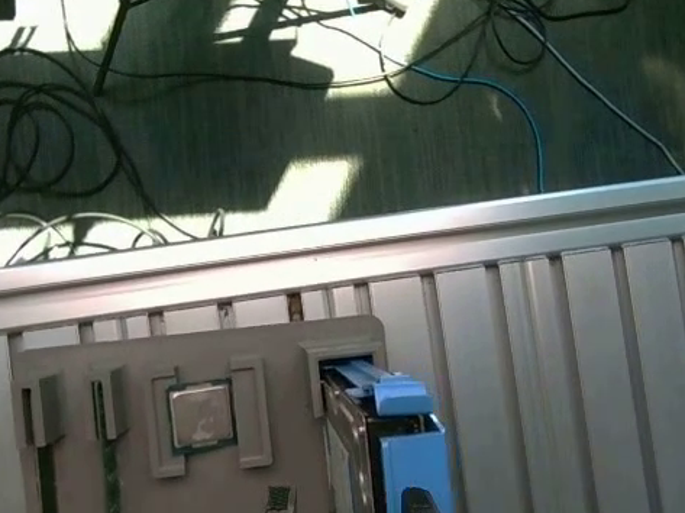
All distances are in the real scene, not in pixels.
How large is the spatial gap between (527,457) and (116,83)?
111.7 cm

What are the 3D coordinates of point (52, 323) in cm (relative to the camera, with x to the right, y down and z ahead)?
(-16.6, 3.9, 31.9)

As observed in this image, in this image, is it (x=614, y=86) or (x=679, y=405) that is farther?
(x=614, y=86)

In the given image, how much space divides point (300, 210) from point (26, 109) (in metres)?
0.595

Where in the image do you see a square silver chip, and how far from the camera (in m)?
(202, 416), 0.305 m

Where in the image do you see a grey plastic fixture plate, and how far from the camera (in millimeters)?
(186, 355), 315 millimeters

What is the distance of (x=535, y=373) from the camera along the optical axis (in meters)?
0.346

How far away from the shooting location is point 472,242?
349 mm

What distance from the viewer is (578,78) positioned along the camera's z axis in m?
1.269

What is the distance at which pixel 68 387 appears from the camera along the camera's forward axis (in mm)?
304

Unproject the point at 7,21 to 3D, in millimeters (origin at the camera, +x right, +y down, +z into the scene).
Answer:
(-686, -483, 1162)

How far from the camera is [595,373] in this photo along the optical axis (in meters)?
0.350

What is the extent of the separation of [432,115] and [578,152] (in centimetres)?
32.7

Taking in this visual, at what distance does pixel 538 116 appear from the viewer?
1.255 m

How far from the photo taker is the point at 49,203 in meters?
1.139

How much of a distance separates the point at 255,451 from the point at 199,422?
1.37 inches

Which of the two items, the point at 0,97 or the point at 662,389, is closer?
the point at 662,389

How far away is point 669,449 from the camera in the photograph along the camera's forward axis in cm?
35.0

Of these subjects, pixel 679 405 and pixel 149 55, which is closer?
pixel 679 405
